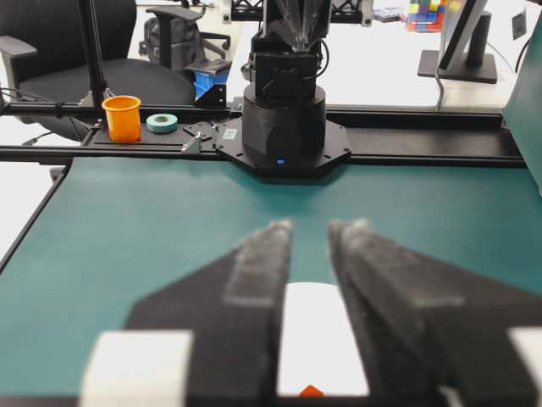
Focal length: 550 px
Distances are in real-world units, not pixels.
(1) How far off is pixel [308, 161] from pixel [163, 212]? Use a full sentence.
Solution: The direct distance between pixel [163, 212] and pixel [308, 161] works out to 20.1 cm.
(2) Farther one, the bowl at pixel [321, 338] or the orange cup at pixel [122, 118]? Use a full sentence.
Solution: Of the bowl at pixel [321, 338] and the orange cup at pixel [122, 118], the camera is farther from the orange cup.
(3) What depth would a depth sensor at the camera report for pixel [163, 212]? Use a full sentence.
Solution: Pixel [163, 212] is at a depth of 68.5 cm.
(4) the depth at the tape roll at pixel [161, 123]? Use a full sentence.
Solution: The depth of the tape roll at pixel [161, 123] is 83.6 cm.
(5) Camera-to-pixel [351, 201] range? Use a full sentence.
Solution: Pixel [351, 201] appears at a camera distance of 71.9 cm.
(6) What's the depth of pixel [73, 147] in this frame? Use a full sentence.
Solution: Relative to the camera, pixel [73, 147] sits at a depth of 78.3 cm.
